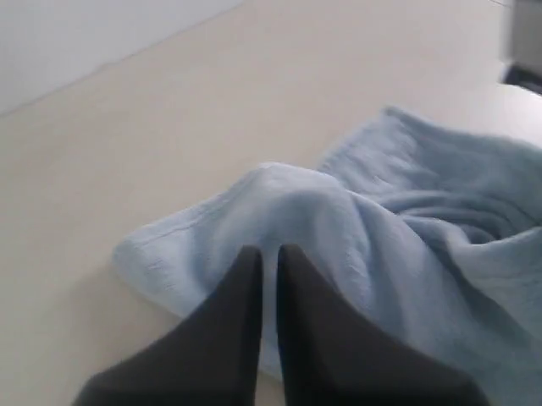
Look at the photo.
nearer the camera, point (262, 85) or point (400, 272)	point (400, 272)
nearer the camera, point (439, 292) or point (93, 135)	point (439, 292)
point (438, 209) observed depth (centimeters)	37.8
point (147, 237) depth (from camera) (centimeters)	39.1
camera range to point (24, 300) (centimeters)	35.5
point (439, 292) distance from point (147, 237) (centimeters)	25.7
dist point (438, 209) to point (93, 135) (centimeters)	38.7
